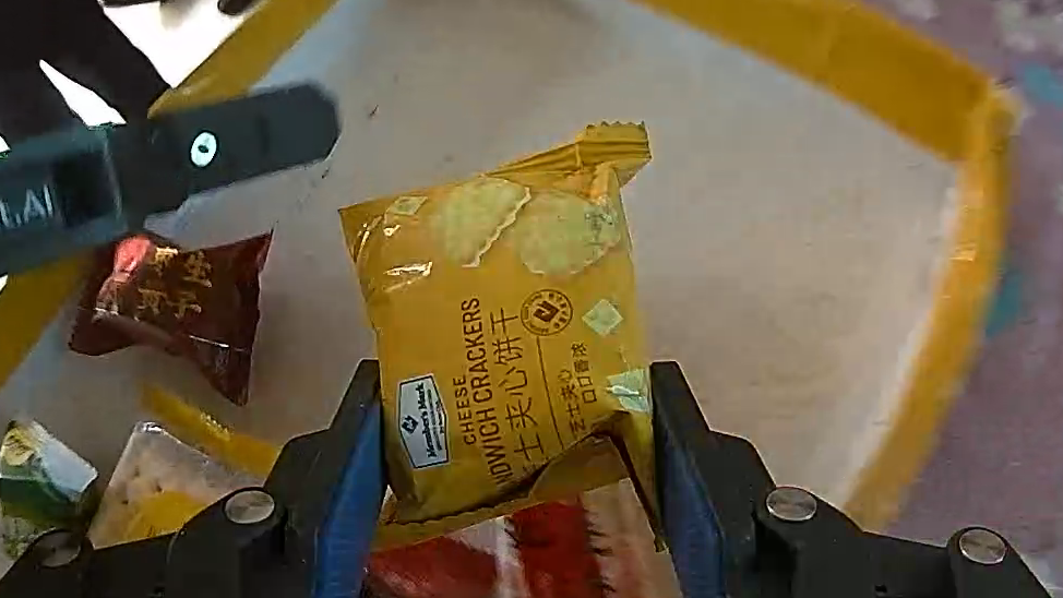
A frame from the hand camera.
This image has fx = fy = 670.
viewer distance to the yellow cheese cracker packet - 9.8 cm
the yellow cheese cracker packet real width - 4.0 cm
